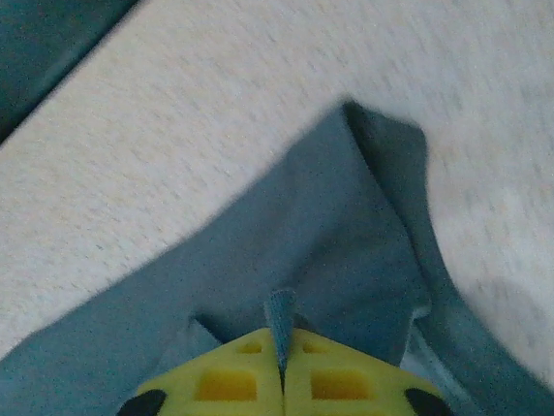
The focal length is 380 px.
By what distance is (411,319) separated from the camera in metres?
0.186

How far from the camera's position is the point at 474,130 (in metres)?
0.196

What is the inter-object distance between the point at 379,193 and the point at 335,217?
0.028 metres

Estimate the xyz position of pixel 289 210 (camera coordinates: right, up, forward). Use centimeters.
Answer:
(0.8, -0.2, 23.5)

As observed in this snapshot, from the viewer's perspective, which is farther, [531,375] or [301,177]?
[301,177]

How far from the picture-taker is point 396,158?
0.210m

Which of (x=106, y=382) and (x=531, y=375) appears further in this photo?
(x=106, y=382)

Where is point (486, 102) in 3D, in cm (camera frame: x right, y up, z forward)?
(11.0, 5.5, 19.7)

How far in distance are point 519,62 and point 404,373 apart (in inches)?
7.59

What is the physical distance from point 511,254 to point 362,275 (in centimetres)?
7.1

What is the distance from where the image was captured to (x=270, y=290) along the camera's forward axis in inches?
9.05

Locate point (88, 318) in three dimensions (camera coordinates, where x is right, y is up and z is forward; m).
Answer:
(-0.153, -0.090, 0.306)

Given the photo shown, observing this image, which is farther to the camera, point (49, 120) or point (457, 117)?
point (49, 120)

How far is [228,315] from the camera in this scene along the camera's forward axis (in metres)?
0.243

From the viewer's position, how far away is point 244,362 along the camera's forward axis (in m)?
0.073

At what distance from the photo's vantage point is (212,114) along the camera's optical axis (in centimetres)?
29.3

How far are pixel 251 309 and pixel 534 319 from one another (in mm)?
148

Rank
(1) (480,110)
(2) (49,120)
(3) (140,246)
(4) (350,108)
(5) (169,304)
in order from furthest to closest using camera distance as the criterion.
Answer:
(2) (49,120)
(3) (140,246)
(5) (169,304)
(4) (350,108)
(1) (480,110)

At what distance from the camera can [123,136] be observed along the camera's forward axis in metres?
0.343

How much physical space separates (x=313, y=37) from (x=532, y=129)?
151mm

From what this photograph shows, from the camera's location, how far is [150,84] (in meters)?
0.341

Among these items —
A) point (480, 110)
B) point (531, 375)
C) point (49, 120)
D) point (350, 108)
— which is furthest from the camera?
point (49, 120)

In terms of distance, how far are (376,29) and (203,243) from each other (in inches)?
7.15
